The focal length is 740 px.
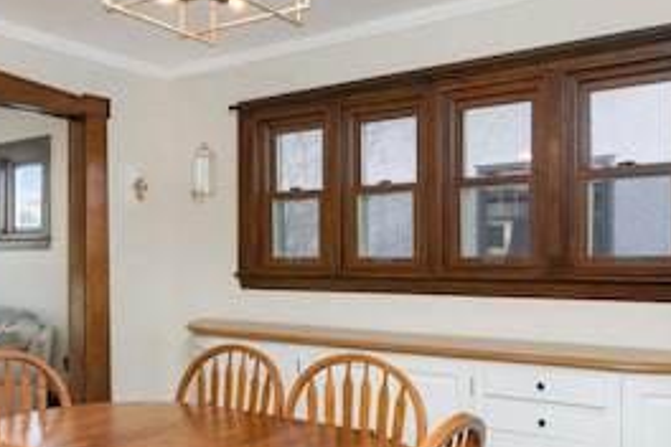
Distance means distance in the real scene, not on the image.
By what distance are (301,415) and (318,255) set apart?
0.91 metres

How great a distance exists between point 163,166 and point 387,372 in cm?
267

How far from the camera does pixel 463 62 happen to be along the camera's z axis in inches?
153

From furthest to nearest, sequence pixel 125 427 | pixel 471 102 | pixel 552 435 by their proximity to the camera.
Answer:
pixel 471 102 → pixel 552 435 → pixel 125 427

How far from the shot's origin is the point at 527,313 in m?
3.67

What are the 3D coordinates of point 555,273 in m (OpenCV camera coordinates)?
(0.97, 0.24, 3.60)

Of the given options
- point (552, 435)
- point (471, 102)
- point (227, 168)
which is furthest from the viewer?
point (227, 168)

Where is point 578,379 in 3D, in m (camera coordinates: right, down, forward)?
(0.93, 0.63, 3.11)

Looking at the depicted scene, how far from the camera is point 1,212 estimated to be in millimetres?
5848

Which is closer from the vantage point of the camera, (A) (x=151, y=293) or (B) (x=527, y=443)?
(B) (x=527, y=443)

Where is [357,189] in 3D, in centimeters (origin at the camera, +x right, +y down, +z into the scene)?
(9, -18, 418)

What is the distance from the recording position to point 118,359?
14.2 ft

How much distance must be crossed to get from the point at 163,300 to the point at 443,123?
6.89 feet

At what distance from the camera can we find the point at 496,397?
327cm

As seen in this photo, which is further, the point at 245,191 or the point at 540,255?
the point at 245,191

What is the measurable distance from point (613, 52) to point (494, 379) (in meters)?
1.52

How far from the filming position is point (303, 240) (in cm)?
437

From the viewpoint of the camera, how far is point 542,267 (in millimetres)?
3633

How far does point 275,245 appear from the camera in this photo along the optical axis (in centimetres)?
445

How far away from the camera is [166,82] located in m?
4.82

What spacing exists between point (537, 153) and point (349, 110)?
1.05 m

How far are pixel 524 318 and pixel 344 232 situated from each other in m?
1.06
